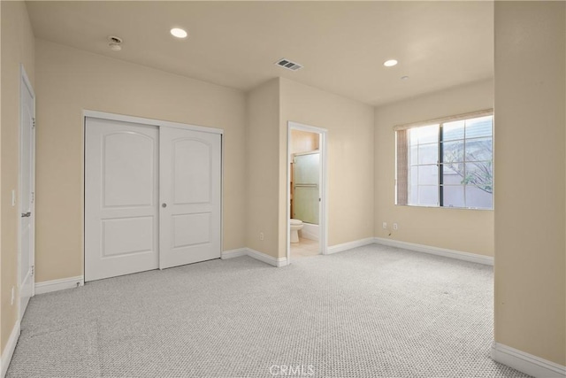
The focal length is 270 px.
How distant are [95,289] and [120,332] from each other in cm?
116

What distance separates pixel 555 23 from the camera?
62.1 inches

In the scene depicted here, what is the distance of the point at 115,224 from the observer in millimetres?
3412

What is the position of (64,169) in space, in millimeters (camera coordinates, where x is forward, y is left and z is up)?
(3020, 2415, 215)

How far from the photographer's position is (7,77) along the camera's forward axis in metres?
1.83

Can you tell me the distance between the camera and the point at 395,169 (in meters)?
5.15

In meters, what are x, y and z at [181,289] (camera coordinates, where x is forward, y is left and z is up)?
(3.02, 1.12, -1.11)

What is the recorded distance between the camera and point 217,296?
2.85m

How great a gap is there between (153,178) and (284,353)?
2858mm

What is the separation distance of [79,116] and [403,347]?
3902 millimetres

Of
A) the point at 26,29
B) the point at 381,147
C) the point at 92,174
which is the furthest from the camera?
the point at 381,147

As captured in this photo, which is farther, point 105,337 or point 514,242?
point 105,337

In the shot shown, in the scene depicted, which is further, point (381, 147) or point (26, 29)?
point (381, 147)

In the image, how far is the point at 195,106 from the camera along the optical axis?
4.02 meters

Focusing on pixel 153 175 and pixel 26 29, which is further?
pixel 153 175

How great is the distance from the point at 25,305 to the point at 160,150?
2.12 meters

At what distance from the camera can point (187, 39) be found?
9.50 feet

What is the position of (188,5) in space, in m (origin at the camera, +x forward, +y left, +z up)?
(2.37, 0.82, 1.58)

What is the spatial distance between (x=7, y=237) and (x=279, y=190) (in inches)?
109

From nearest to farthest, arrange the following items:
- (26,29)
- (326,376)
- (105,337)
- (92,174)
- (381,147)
(326,376), (105,337), (26,29), (92,174), (381,147)

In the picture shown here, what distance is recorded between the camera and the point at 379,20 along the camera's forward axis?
2.57m

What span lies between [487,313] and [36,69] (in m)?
5.07

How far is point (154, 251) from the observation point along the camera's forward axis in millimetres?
3730
